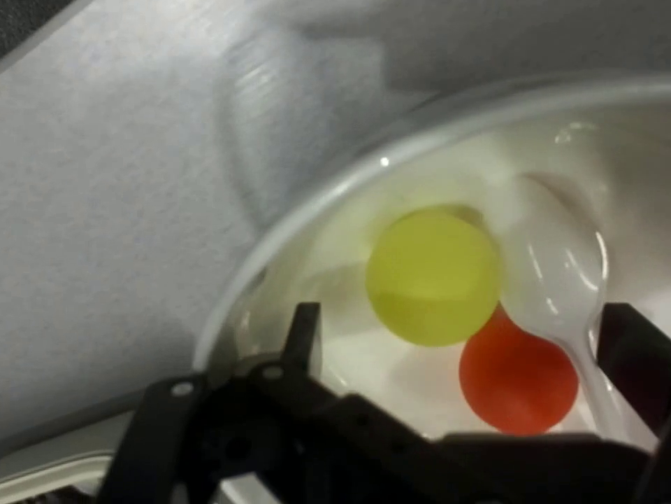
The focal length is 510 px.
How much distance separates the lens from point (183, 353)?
22.2 centimetres

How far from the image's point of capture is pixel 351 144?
0.165 meters

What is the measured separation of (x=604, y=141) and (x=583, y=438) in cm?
9.9

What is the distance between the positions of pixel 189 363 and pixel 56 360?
0.056 metres

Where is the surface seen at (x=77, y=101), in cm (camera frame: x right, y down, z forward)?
(-7.8, -4.6, 16.0)

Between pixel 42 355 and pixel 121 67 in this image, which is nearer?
pixel 121 67

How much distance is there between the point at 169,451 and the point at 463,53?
0.414 ft

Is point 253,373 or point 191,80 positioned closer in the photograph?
point 253,373

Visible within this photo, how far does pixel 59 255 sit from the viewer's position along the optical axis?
0.635ft

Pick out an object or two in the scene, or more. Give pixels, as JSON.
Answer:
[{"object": "red ball", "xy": [518, 384]}, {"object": "bowl", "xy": [330, 199]}, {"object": "clear-white plastic spoon", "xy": [556, 280]}]

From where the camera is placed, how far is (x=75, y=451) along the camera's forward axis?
19.9cm

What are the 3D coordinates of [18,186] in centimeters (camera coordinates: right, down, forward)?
(-10.6, -2.2, 17.7)

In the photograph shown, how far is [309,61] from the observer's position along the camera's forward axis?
15.0 cm

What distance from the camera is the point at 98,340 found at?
21.9 cm

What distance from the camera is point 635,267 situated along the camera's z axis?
17.6cm

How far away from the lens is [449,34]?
0.144m

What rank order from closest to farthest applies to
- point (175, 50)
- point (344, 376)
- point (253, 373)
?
point (253, 373)
point (175, 50)
point (344, 376)

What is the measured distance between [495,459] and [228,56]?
0.126 meters
